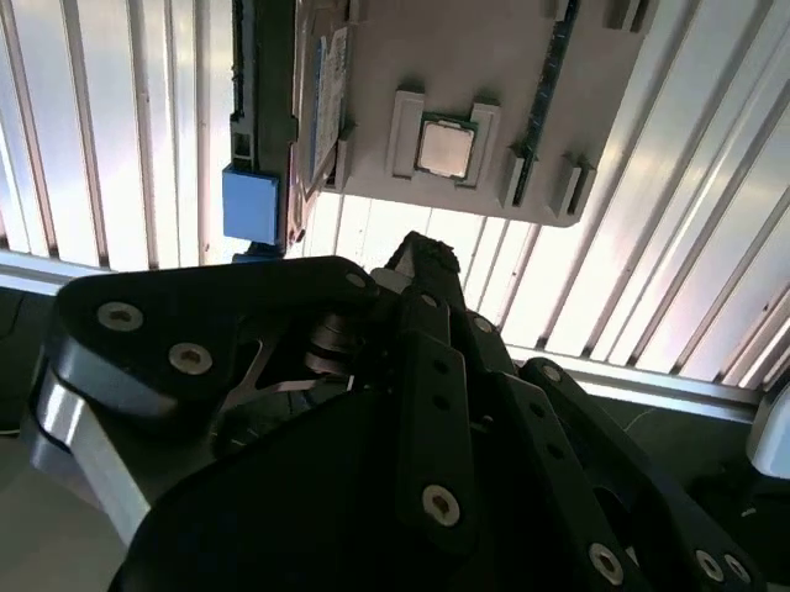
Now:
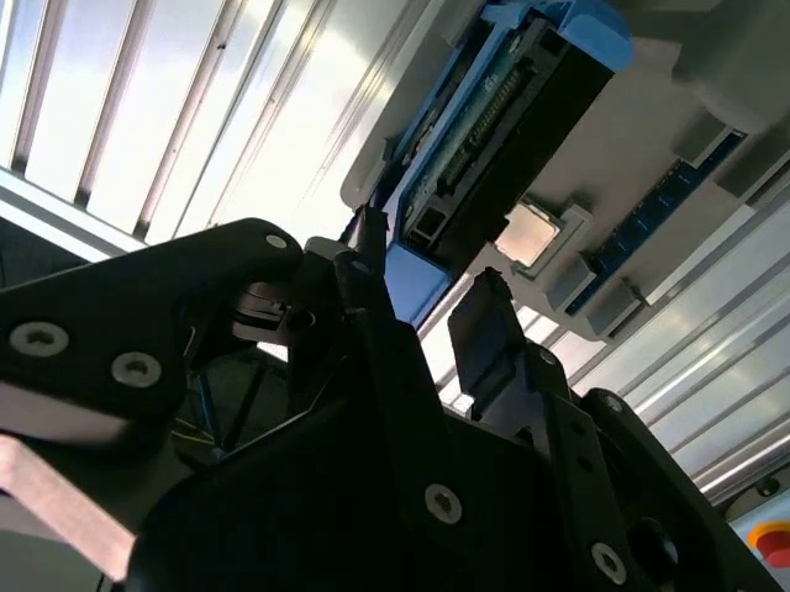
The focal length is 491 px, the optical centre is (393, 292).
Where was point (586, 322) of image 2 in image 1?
[549, 209]
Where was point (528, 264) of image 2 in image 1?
[463, 175]
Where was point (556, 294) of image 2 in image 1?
[501, 193]
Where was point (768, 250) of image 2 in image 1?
[702, 69]
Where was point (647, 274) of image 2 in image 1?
[585, 141]
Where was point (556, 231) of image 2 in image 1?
[471, 135]
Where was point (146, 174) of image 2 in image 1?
[138, 224]
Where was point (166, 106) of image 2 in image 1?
[128, 164]
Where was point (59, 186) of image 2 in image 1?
[86, 258]
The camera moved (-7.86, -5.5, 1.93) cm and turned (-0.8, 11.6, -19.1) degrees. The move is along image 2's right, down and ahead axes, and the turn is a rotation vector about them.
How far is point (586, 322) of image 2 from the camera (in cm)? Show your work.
Same point in image 1: (549, 209)
Lens distortion: small
Corrected for the turn = (549, 209) rotated by (0.8, -11.6, 19.1) degrees = (465, 243)
Shift in x = 465 - 586 = -121 px
Pixels from centre = 465 - 393 = 72 px
Depth = (focal length × move right - pixels from centre × move ahead) / shift = (491 × (-7.86) - 72 × 1.93) / (-121) = (-3859.26 - 138.96) / (-121) = -3998.22 / (-121) = 33.0 cm
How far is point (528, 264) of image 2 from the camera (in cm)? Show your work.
Same point in image 1: (463, 175)
Lens distortion: small
Corrected for the turn = (463, 175) rotated by (0.8, -11.6, 19.1) degrees = (400, 182)
Shift in x = 400 - 528 = -128 px
Pixels from centre = 400 - 393 = 7 px
Depth = (focal length × move right - pixels from centre × move ahead) / shift = (491 × (-7.86) - 7 × 1.93) / (-128) = (-3859.26 - 13.51) / (-128) = -3872.77 / (-128) = 30.3 cm
